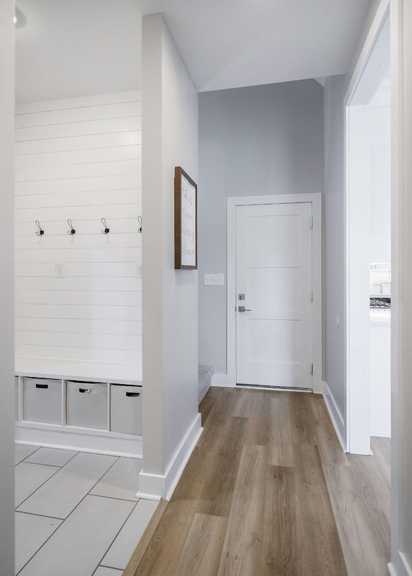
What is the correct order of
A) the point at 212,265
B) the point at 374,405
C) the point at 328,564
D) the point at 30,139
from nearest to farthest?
the point at 328,564
the point at 374,405
the point at 30,139
the point at 212,265

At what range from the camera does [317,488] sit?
1.95 metres

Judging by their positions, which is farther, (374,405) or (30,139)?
(30,139)

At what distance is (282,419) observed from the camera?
2.89 m

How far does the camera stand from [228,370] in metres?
3.75

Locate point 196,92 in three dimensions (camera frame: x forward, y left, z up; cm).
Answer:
(259, 7, 144)

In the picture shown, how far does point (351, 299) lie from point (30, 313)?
2.57 m

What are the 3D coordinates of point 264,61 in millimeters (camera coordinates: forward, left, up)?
(2303, -386, 1485)

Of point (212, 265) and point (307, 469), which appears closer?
point (307, 469)

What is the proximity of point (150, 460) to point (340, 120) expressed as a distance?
2.57m

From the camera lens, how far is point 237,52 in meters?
2.19

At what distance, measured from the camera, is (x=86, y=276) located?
290cm

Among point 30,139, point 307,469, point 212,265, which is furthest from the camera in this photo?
point 212,265

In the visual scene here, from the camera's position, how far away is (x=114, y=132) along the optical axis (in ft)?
9.25

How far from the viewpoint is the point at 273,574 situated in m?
1.38

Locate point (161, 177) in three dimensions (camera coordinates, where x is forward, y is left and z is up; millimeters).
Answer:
(1821, 232, 574)

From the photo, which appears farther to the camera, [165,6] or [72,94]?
[72,94]

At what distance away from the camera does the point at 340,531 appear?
1613 millimetres

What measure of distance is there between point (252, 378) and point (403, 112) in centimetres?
293

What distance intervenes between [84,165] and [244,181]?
1627 millimetres

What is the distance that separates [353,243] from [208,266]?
1.73 metres

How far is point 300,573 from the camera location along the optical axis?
1.38 metres

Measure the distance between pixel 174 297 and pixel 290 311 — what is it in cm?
189
